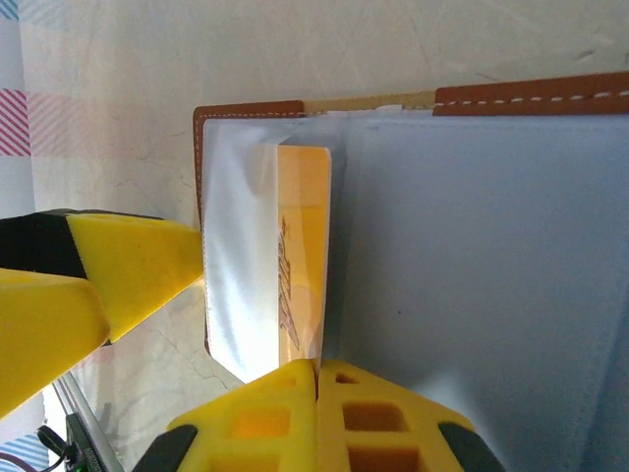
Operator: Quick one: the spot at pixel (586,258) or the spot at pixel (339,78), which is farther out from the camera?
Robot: Between the spot at pixel (339,78) and the spot at pixel (586,258), the object deeper in the scene is the spot at pixel (339,78).
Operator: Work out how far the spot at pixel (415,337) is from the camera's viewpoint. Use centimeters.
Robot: The picture puts the spot at pixel (415,337) at a depth of 8.5 cm.
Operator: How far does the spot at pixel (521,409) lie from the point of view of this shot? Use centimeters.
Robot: The picture puts the spot at pixel (521,409) at a depth of 7.1 cm.
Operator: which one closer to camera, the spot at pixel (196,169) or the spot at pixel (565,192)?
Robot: From the camera's viewpoint, the closer of the spot at pixel (196,169) and the spot at pixel (565,192) is the spot at pixel (565,192).
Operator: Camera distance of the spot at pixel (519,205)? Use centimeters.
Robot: The range from the camera to the spot at pixel (519,205) is 6.7 cm.
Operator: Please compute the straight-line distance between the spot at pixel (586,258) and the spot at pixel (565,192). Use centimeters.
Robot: The estimated distance from the spot at pixel (565,192) to the spot at pixel (586,258) is 1.1 cm.
